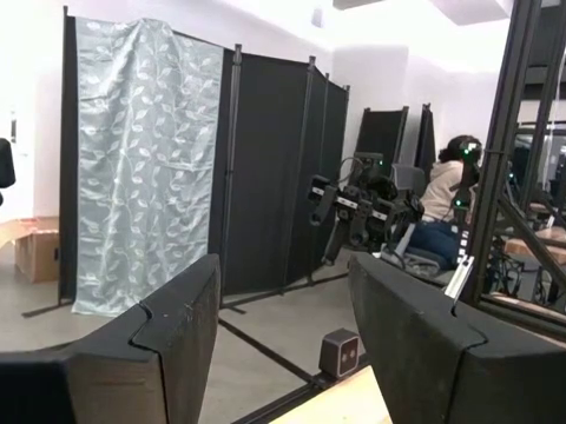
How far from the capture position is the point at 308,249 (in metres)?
2.682

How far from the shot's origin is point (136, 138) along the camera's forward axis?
175.4cm

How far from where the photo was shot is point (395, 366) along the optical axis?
8.2cm

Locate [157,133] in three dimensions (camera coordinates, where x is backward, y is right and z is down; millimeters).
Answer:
(-1821, -608, -379)

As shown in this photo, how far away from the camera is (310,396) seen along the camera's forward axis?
1.437ft

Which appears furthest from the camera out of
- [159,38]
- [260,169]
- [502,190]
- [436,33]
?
[436,33]

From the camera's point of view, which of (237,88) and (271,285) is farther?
(271,285)

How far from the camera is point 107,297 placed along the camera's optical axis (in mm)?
1868

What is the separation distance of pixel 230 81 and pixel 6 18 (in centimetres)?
167.0

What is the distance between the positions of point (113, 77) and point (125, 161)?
0.386 metres

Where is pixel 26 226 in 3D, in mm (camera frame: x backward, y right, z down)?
(-2229, -1559, 89)

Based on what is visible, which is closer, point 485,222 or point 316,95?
point 485,222

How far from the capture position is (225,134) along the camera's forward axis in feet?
6.788

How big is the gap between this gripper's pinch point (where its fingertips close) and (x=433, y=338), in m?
0.047

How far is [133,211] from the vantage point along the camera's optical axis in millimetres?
1816

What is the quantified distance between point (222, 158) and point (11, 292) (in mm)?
1399

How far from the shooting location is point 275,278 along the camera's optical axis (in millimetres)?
2504

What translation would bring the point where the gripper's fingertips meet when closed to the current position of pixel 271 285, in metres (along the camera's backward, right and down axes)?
(-2.389, -0.079, 0.458)

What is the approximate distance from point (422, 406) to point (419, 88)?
3332mm

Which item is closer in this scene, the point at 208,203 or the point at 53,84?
the point at 208,203

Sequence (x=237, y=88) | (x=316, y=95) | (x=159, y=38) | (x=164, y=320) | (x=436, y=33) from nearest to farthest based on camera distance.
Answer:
1. (x=164, y=320)
2. (x=159, y=38)
3. (x=237, y=88)
4. (x=316, y=95)
5. (x=436, y=33)

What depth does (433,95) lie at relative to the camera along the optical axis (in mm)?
3128

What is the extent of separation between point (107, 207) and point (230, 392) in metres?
1.017

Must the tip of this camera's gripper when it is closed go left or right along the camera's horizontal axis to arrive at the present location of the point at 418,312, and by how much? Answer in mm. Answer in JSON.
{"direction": "right", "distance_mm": 22}

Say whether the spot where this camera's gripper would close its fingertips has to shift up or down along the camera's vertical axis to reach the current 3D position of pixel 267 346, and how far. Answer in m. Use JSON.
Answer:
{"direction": "down", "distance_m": 0.645}

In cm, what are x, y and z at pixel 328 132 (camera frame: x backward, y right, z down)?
(-257.7, 29.7, -52.8)

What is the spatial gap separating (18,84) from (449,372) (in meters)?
3.052
